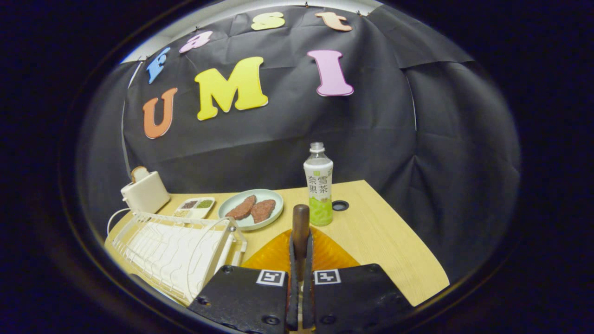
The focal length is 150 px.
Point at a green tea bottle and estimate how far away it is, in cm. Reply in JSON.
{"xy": [318, 185], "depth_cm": 29.2}
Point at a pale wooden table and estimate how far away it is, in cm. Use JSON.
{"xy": [380, 236], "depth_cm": 26.6}
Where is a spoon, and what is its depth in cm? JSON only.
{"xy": [300, 225], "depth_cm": 11.2}
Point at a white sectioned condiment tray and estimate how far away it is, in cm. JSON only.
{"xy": [195, 207], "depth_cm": 42.7}
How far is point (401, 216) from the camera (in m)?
0.726
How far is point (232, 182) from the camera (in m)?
0.646
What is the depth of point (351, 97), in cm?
54.4
